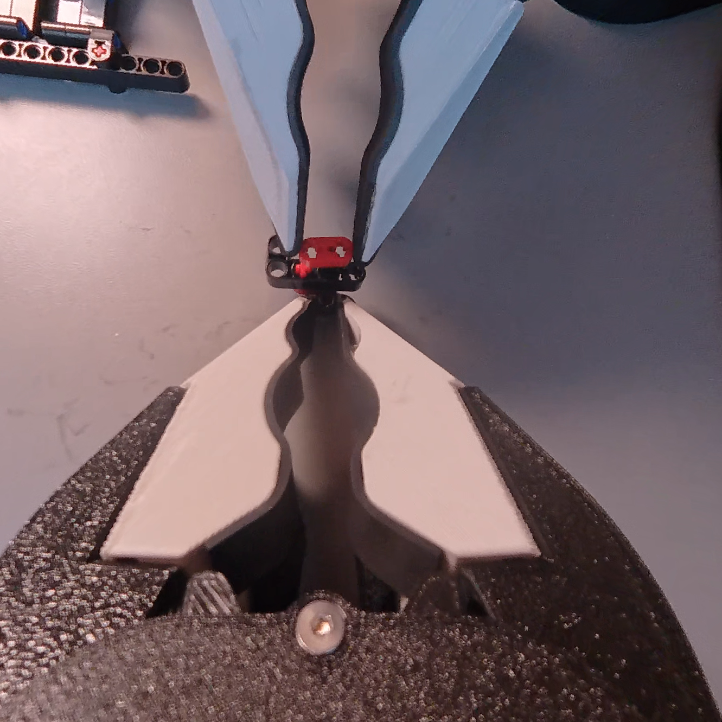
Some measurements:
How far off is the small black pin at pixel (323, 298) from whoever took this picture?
13.9 cm
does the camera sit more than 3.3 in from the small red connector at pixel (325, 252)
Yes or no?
yes
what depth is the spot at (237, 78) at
9.1 cm
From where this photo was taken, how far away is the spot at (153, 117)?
15.8 cm
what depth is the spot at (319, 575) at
13.7 cm
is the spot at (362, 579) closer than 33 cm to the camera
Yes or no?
yes
